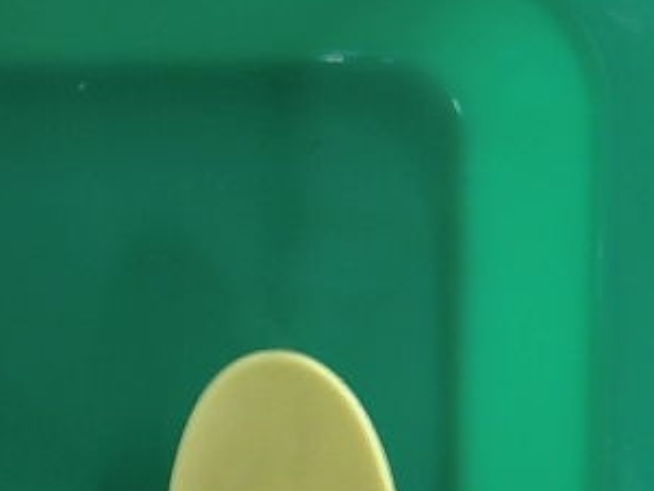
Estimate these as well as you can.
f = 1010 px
Relative to the camera, the surface at (166, 33) sits at a depth of 5.9 inches.
Between the surface at (361, 244) and the surface at (555, 101), the distance is 1.4 inches.
Along the camera's viewing axis, the surface at (387, 96) is 6.4 inches out.
The surface at (316, 307) sits 6.4 inches from the camera.
The depth of the surface at (361, 244) is 6.5 inches.
The vector from the surface at (387, 96) to the surface at (390, 24) has a length of 0.5 inches.
The surface at (292, 192) is at a depth of 6.4 inches.
